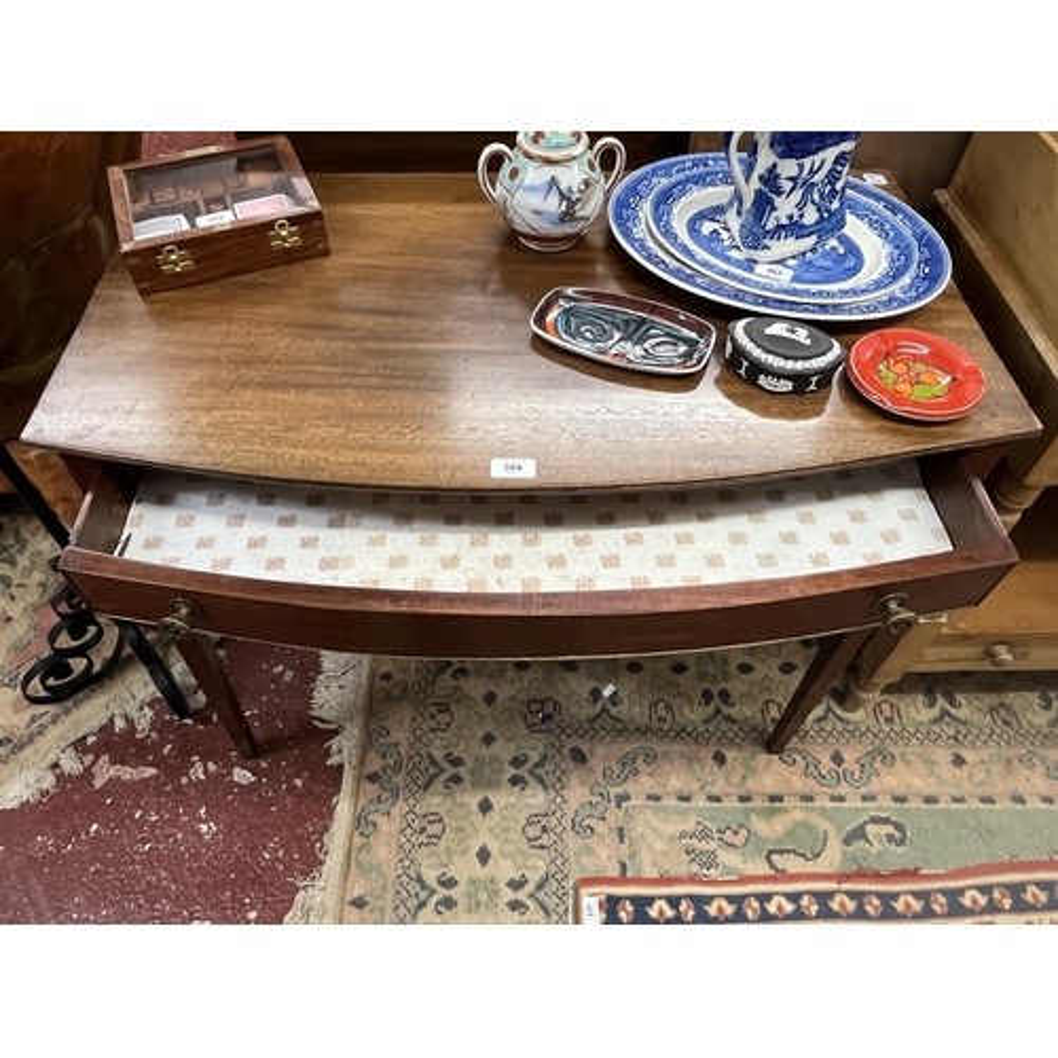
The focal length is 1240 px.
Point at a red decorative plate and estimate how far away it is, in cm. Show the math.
Pixel: (915, 375)
Opposite edges: (849, 356), (982, 394)
Apparent span = sqrt((982 - 849)**2 + (394 - 356)**2) = 138 px
True span ~ 14.5 cm
Depth = focal length * true span / apparent span = 1240 * 14.5 / 138 = 130.3 cm
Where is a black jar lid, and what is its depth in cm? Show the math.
Pixel: (783, 354)
Opposite edges: (728, 341), (838, 367)
Apparent span = sqrt((838 - 728)**2 + (367 - 341)**2) = 113 px
True span ~ 11.7 cm
Depth = focal length * true span / apparent span = 1240 * 11.7 / 113 = 128.4 cm
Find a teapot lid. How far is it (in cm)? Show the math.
Pixel: (553, 144)
Opposite edges: (519, 144), (587, 144)
Apparent span = 587 - 519 = 68 px
True span ~ 7.4 cm
Depth = focal length * true span / apparent span = 1240 * 7.4 / 68 = 134.9 cm
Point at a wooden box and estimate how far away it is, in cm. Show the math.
Pixel: (214, 214)
Opposite edges: (117, 227), (318, 202)
Apparent span = sqrt((318 - 117)**2 + (227 - 202)**2) = 203 px
True span ~ 22.7 cm
Depth = focal length * true span / apparent span = 1240 * 22.7 / 203 = 138.7 cm
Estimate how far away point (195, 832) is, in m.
1.600
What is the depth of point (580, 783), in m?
1.659
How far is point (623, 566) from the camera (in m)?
1.300
